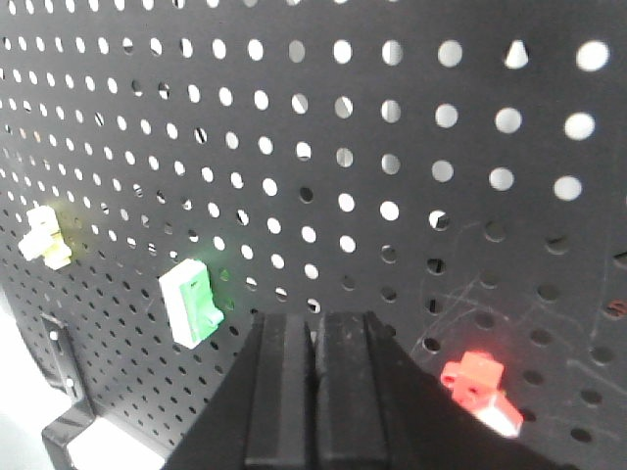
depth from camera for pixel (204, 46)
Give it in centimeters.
approximately 18.2 cm
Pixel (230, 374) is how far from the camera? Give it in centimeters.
approximately 8.8 cm
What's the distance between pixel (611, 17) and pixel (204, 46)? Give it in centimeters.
approximately 13.0 cm
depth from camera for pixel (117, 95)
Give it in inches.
approximately 8.7 in
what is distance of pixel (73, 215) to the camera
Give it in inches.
approximately 11.4 in
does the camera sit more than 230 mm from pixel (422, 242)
no
